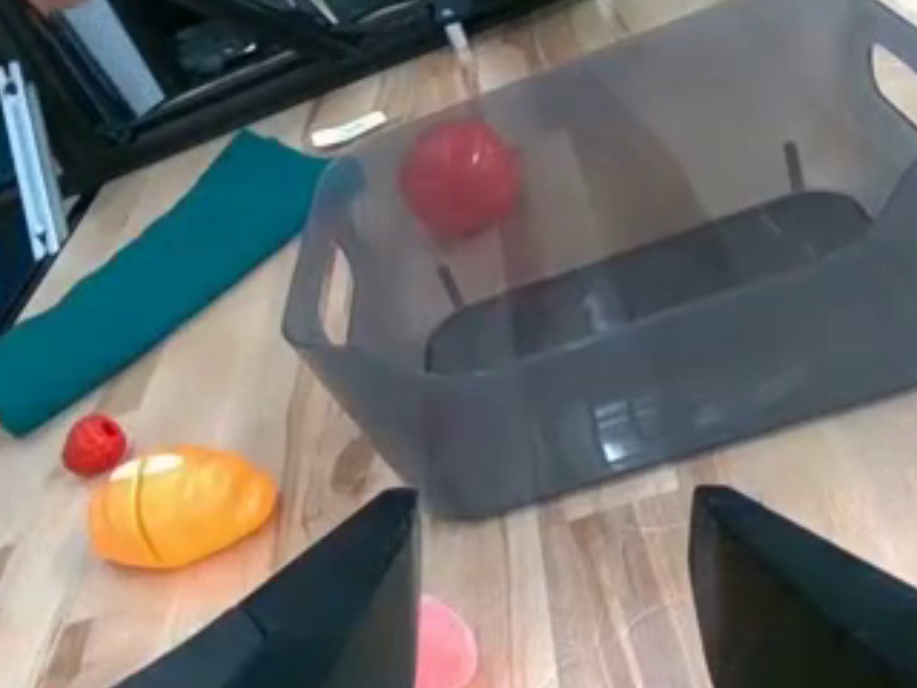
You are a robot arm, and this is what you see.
Please work out how wide the red ball near (457, 173) is. [meters] Reply in plain English.
Answer:
About 0.048 m across.
What's the depth of the red ball near (457, 173) in this frame? [meters] Reply in plain English.
Answer:
0.374 m, roughly.
